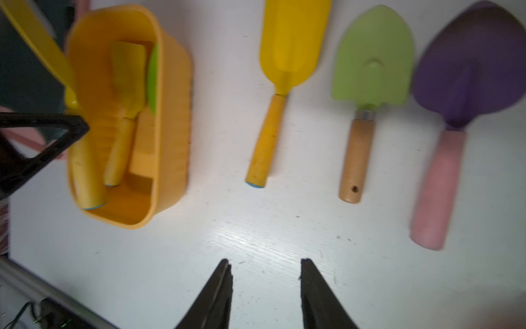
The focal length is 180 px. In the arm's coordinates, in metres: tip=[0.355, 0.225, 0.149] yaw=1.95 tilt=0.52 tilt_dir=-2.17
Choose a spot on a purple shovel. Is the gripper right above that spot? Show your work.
Purple shovel: at (470, 74)
Where the gripper would land: (298, 204)
Error right in the picture ≈ 0.148 m
Error up in the picture ≈ 0.122 m
Picture right, in the arm's axes = (cos(yaw), sin(yaw)) = (cos(1.95), sin(1.95)) = (-0.370, 0.929)
Picture up, in the arm's axes = (-sin(yaw), cos(yaw)) = (-0.929, -0.370)
Move = error right × picture right + error up × picture up = 0.148 × (-0.370, 0.929) + 0.122 × (-0.929, -0.370) = (-0.168, 0.092) m
Target = tip + move = (0.355, 0.225) + (-0.168, 0.092) = (0.187, 0.317) m
Length of the move = √((-0.168)² + 0.092²) = 0.192 m
Lined up (within 0.02 m)? 0.192 ≥ 0.02, so no
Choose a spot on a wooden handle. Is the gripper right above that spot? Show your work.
Wooden handle: at (263, 151)
Where the gripper would land: (298, 204)
Error right in the picture ≈ -0.035 m
Error up in the picture ≈ 0.059 m
Picture right, in the arm's axes = (cos(yaw), sin(yaw)) = (cos(1.95), sin(1.95)) = (-0.370, 0.929)
Picture up, in the arm's axes = (-sin(yaw), cos(yaw)) = (-0.929, -0.370)
Move = error right × picture right + error up × picture up = -0.035 × (-0.370, 0.929) + 0.059 × (-0.929, -0.370) = (-0.042, -0.054) m
Target = tip + move = (0.355, 0.225) + (-0.042, -0.054) = (0.313, 0.171) m
Length of the move = √((-0.042)² + (-0.054)²) = 0.068 m
Lined up (within 0.02 m)? 0.068 ≥ 0.02, so no
